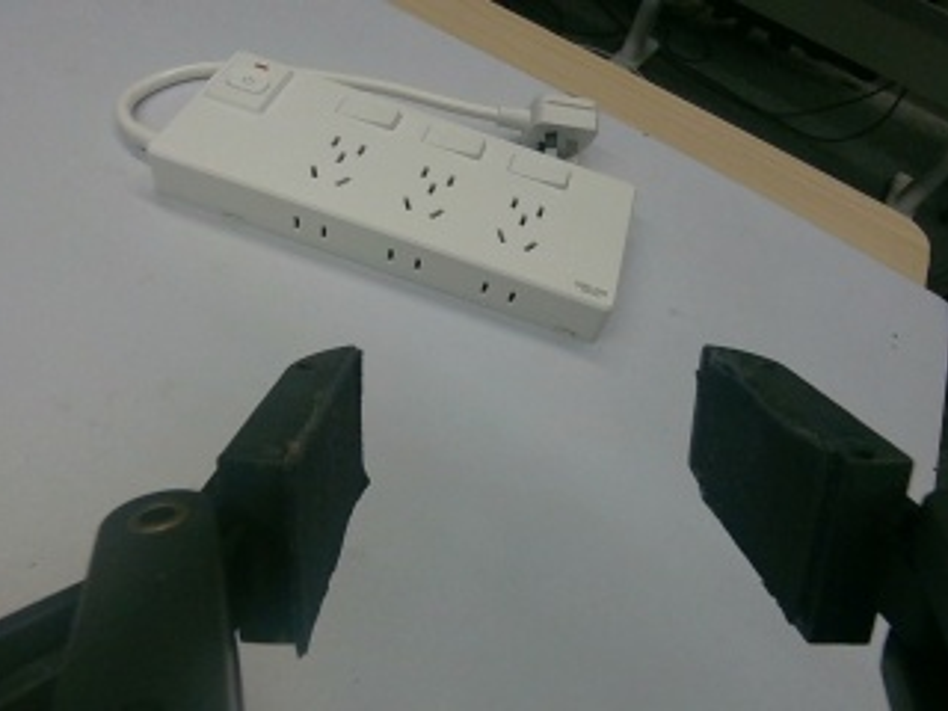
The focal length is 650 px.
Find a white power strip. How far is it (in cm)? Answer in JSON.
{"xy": [392, 185], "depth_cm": 29.1}
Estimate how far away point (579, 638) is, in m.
0.22
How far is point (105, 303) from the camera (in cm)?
25.6
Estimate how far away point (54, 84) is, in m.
0.32
